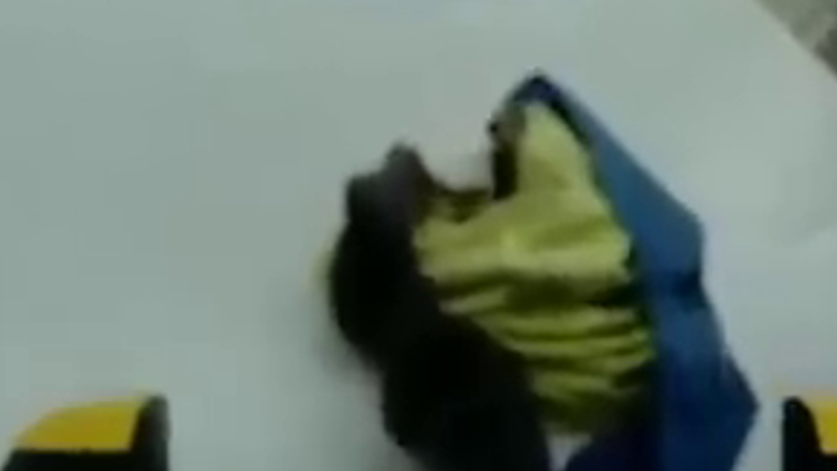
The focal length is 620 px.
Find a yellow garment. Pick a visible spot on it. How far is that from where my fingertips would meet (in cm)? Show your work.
Where the fingertips would meet: pixel (458, 385), depth ≈ 12.4 cm
Yellow garment: pixel (532, 264), depth ≈ 27.9 cm
Ahead = object depth - fingertip depth = 27.9 - 12.4 = 15.5 cm
Right of the fingertips ≈ 3.1 cm
Down from the fingertips ≈ 0.3 cm
Straight-line distance = √(ahead² + right² + down²) = √(15.5² + 3.1² + 0.3²) = 15.8 cm
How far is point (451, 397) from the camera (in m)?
0.243
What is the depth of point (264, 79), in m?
0.403
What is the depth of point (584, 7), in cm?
64.5
